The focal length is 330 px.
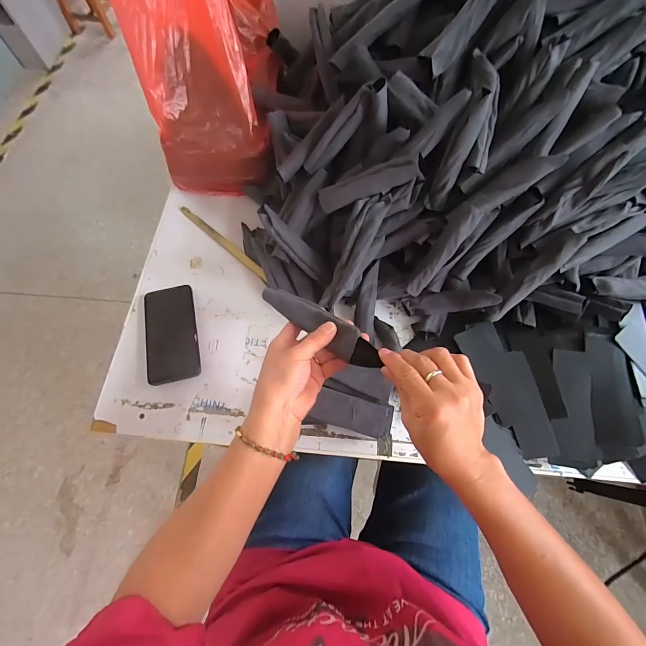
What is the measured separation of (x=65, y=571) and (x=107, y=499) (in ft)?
0.691

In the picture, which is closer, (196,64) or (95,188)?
(196,64)

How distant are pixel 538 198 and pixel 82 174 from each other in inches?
85.12

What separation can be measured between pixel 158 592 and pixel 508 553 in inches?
12.47

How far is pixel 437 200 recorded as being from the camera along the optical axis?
48.2 cm

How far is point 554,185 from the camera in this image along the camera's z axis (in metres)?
0.452

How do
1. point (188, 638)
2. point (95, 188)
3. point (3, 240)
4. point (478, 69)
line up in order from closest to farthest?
point (188, 638) < point (478, 69) < point (3, 240) < point (95, 188)

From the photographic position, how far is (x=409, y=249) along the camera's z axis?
1.780ft

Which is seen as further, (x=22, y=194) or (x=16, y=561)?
(x=22, y=194)

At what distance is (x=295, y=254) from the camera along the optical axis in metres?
0.528

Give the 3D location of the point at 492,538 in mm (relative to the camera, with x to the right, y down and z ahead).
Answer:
(161, 205, 313)

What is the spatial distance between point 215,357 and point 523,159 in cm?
52.5

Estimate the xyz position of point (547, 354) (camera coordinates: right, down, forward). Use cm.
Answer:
(33.4, 4.8, 49.3)

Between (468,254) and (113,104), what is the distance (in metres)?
2.281

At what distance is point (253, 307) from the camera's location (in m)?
0.575

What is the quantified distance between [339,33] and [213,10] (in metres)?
0.191

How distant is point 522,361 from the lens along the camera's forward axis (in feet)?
1.634

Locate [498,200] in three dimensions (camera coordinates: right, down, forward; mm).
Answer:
(235, -163, 446)

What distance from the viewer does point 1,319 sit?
143.9cm

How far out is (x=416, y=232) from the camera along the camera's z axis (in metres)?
0.498

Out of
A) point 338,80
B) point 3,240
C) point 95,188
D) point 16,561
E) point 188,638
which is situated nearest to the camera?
point 188,638

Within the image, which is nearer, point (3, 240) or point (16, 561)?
point (16, 561)

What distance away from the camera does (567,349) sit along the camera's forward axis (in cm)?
48.2
